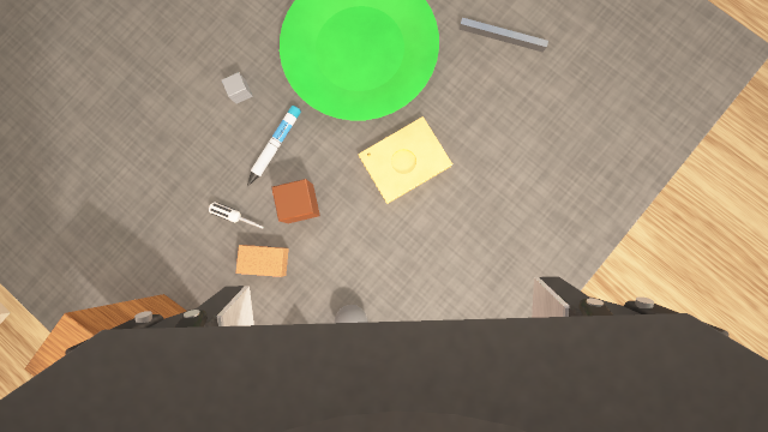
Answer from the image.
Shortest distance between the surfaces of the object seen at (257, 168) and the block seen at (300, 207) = 34 mm
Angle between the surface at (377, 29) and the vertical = 90°
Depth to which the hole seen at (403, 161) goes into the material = 7 mm
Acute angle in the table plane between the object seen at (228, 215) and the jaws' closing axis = 23°
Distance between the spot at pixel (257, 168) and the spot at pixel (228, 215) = 69 mm
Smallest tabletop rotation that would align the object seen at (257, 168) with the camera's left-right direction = 59°
